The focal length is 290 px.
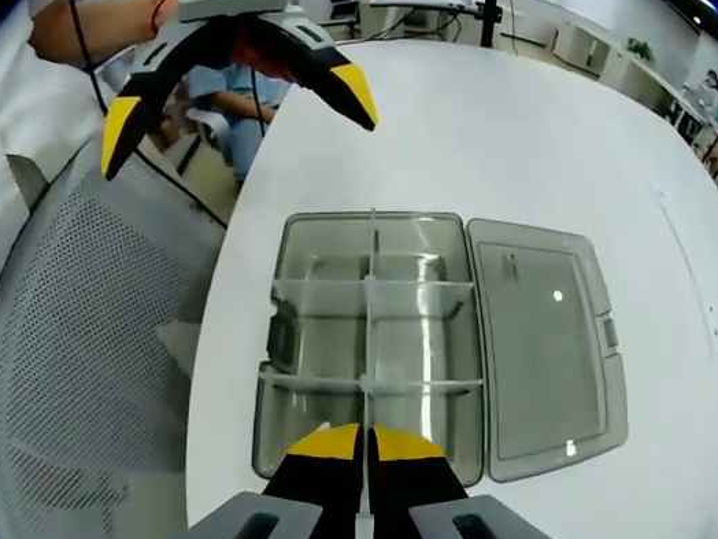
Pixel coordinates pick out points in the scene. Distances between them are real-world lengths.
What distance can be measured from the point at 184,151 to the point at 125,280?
181.8 cm

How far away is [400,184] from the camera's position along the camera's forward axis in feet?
0.854

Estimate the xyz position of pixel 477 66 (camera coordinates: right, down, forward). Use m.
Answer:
(0.223, -0.401, 0.428)

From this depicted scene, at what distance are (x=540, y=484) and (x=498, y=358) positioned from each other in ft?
0.335

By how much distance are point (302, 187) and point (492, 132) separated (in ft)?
0.780

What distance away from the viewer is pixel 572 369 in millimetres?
143

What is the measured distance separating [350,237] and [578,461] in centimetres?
21.3

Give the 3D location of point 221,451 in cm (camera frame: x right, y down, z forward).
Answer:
(-9.7, 12.3, 15.4)

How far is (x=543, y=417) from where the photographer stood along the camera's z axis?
130mm

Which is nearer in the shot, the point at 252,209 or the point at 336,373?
the point at 336,373

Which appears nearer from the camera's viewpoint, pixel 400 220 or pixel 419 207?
pixel 400 220

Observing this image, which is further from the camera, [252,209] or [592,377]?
[252,209]

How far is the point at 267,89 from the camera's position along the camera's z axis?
0.786 m

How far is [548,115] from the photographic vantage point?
334 millimetres

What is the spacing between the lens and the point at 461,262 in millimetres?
179

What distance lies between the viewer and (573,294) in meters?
0.167

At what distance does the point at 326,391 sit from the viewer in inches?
6.63

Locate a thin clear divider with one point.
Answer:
[370, 333]
